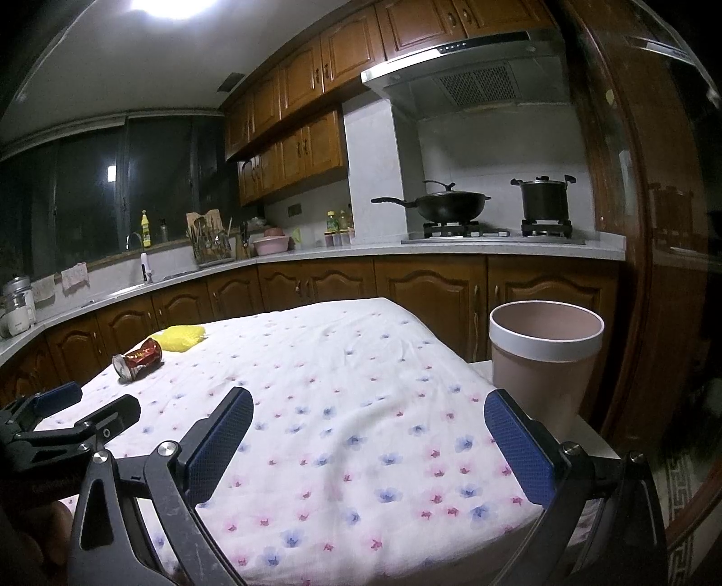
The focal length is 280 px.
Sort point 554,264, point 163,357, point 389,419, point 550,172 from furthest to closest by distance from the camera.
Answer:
point 550,172 → point 554,264 → point 163,357 → point 389,419

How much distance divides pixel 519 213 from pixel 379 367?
123.7 cm

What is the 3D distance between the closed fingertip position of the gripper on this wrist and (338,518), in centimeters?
10.3

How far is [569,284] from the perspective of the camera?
0.681 m

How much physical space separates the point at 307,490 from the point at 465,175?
4.951ft

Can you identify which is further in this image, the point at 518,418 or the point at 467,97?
the point at 467,97

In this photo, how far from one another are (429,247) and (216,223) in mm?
1591

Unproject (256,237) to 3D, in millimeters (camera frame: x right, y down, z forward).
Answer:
(-877, -577, 2054)

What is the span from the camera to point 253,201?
2.051m

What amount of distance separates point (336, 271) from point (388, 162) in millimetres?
616

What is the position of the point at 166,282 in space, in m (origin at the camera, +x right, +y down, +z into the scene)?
(-1.085, -0.146, 1.220)

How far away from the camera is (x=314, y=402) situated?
28.6 centimetres

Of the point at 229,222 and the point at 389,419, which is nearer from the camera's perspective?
the point at 389,419

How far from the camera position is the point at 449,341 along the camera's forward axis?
3.264 ft

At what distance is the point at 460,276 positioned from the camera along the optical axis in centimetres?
90.7

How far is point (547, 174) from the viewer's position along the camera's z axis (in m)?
1.019

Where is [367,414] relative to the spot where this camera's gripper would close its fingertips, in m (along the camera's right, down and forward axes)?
(0.000, 0.064, 0.124)

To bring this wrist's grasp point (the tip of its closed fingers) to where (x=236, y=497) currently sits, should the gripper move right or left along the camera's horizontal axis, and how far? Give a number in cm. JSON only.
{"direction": "left", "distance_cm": 9.9}

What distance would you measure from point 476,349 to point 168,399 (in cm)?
92.4

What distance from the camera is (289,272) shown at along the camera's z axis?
147.5cm

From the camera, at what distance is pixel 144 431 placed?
0.727 ft

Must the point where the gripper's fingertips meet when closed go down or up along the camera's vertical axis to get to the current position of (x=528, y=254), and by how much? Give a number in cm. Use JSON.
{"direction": "up", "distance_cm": 20.3}

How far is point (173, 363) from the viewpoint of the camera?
1.354ft

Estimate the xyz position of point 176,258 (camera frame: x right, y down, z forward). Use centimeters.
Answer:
(-136.0, -36.7, 162.9)

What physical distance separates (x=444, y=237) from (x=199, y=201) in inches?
76.92

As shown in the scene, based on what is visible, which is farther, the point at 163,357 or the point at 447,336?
the point at 447,336

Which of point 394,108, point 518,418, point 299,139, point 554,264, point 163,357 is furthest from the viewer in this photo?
point 299,139
